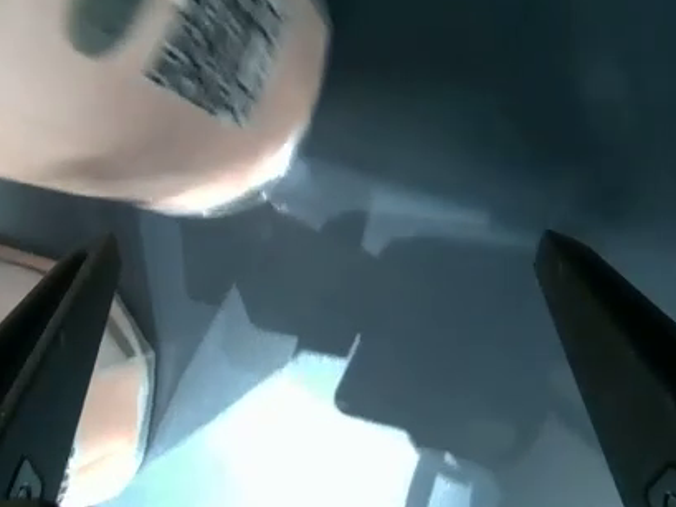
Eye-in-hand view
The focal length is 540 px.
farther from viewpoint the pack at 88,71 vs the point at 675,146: the point at 675,146
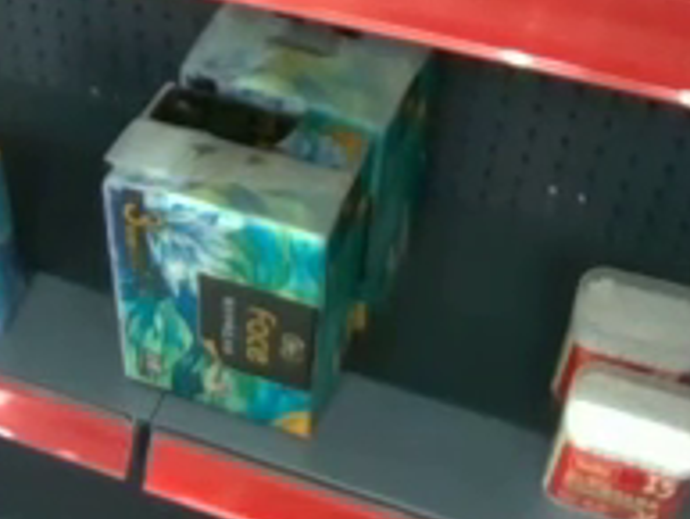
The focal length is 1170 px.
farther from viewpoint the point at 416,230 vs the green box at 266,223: the point at 416,230
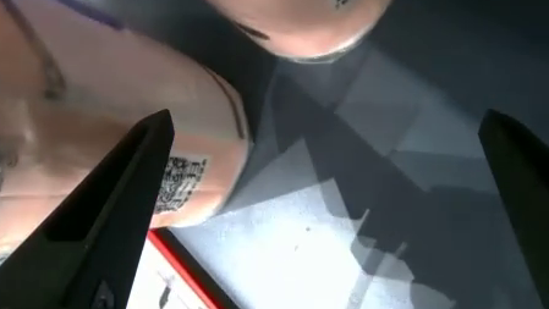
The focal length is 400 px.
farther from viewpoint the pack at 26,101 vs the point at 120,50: the point at 120,50
